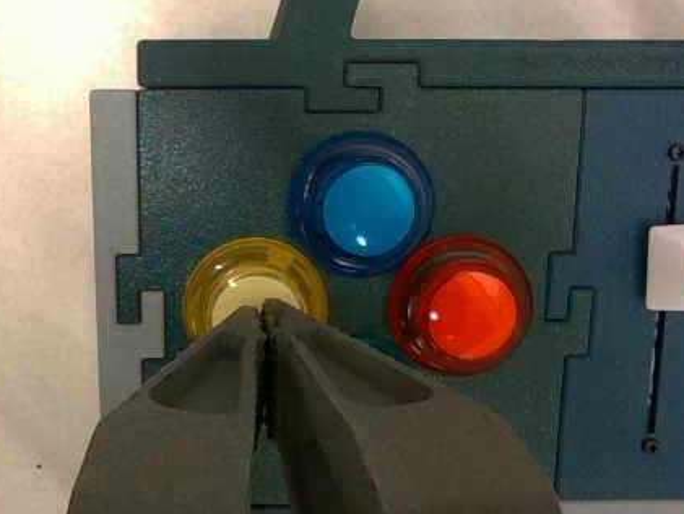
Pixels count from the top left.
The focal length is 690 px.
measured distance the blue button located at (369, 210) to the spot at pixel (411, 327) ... 2.9 cm
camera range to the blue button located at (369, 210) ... 15.4 cm
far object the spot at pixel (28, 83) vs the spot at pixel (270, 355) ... The spot at pixel (28, 83)
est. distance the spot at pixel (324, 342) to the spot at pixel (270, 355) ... 1.4 cm
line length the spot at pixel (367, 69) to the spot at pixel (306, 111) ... 1.7 cm
